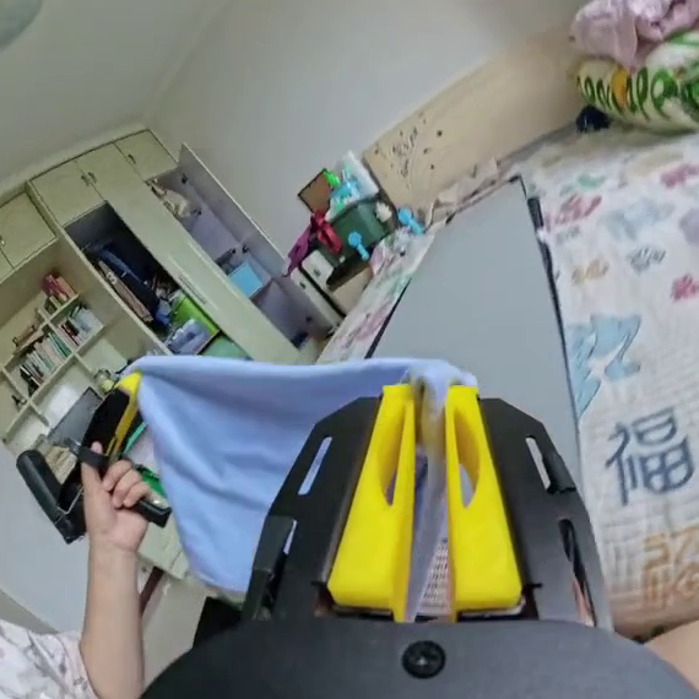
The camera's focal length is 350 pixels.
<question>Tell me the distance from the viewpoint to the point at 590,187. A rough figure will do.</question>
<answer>I'd estimate 1.97 metres.</answer>
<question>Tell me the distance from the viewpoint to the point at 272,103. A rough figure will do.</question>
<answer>I'd estimate 5.28 metres.</answer>
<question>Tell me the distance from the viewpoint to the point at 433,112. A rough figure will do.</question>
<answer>I'd estimate 4.49 metres.</answer>
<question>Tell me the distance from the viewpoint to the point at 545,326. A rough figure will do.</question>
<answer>I'd estimate 1.18 metres.</answer>
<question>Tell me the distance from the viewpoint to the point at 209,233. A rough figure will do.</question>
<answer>I'd estimate 6.99 metres.</answer>
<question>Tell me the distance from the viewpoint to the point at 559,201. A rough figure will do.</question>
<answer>I'd estimate 2.12 metres.</answer>
